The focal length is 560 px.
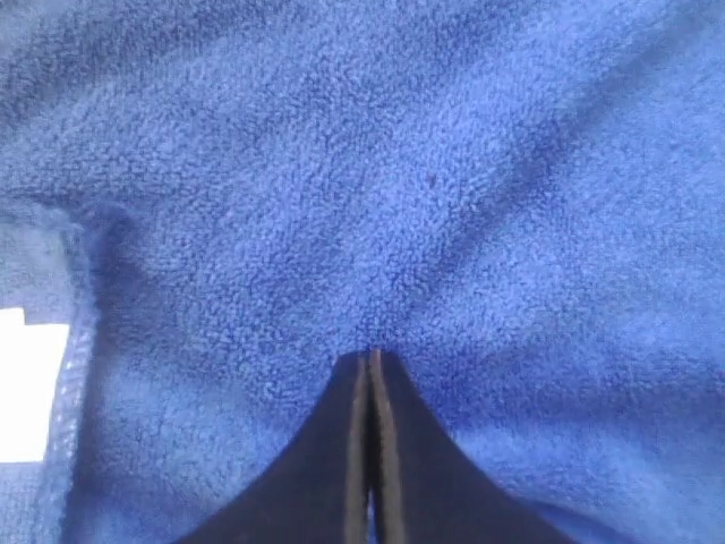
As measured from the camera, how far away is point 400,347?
4.78 inches

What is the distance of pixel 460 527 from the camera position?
0.061m

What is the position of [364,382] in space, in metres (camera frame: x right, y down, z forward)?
(0.001, 0.025, 0.101)

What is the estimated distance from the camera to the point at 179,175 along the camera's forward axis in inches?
4.83

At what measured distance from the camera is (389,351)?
0.396ft

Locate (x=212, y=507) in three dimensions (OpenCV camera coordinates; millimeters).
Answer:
(-32, 56, 122)

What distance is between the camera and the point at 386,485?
72mm

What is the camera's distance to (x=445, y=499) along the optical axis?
6.8 cm

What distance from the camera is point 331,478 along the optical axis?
7.3cm

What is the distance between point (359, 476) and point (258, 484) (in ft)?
0.044

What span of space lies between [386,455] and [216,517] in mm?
25

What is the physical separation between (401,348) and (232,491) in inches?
1.87

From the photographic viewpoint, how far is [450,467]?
0.248 ft

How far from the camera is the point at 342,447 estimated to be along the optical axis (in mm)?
81

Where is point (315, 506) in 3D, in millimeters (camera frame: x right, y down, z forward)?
(-5, 31, 66)
